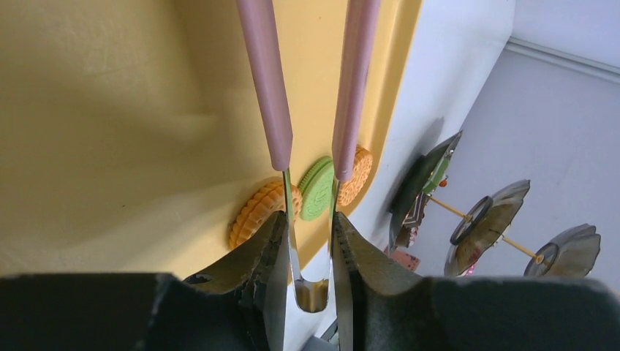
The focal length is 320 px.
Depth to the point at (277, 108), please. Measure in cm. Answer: about 9.5 cm
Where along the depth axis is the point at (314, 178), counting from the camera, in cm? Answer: about 20.1 cm
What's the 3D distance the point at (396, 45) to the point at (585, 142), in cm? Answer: about 84.3 cm
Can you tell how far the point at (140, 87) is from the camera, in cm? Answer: about 8.8 cm
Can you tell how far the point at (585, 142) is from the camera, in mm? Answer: about 785 mm
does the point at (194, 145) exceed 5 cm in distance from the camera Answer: yep
